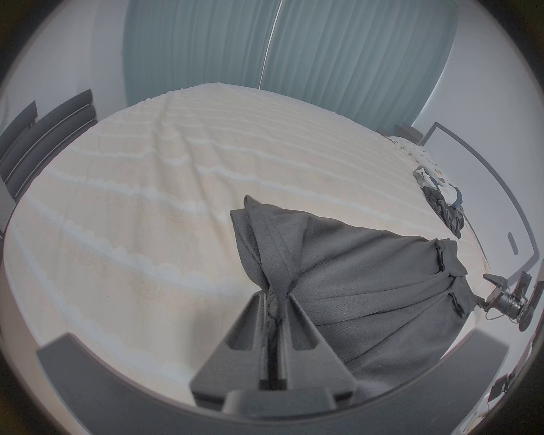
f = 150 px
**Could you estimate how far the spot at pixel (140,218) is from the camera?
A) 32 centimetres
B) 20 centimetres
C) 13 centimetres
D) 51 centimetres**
C

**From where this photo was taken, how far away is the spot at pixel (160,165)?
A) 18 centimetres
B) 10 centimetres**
A

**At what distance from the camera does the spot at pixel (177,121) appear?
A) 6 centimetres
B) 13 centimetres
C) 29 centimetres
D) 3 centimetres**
C

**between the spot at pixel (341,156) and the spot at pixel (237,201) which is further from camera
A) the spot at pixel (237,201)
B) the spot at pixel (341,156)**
B

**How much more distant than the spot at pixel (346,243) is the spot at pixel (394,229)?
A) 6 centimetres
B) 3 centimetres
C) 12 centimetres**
A

